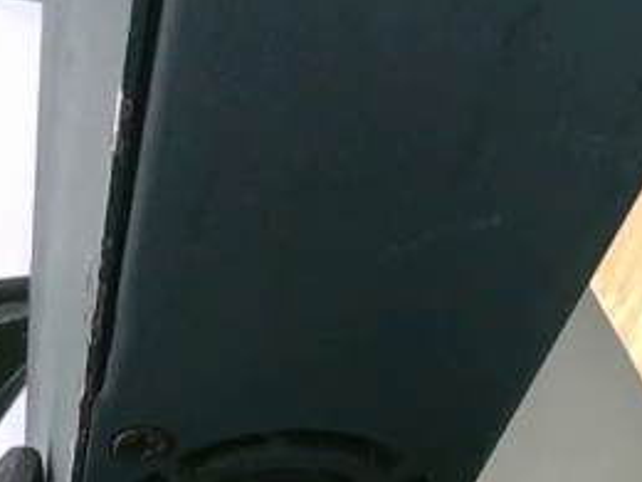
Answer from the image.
Can you tell if point column 428, row 75 is more than 4.8 inches away from the camera? Yes or no?
No.

Tell me the distance from the viewpoint to point column 433, row 181. Measure in inches.
3.0 inches.

Say the depth of point column 280, row 386. Measure in inches.
3.4 inches.

From this vantage point, how far off is point column 30, row 105 in inches?
37.9 inches.

distance camera point column 18, row 473
Measure in inches.
4.8 inches.

